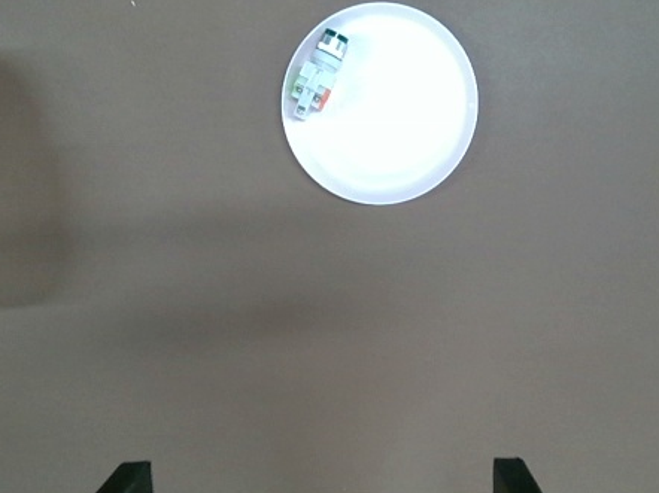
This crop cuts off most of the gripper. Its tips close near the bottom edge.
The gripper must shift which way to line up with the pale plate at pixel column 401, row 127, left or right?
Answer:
right
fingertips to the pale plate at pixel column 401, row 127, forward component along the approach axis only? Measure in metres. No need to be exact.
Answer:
0.41
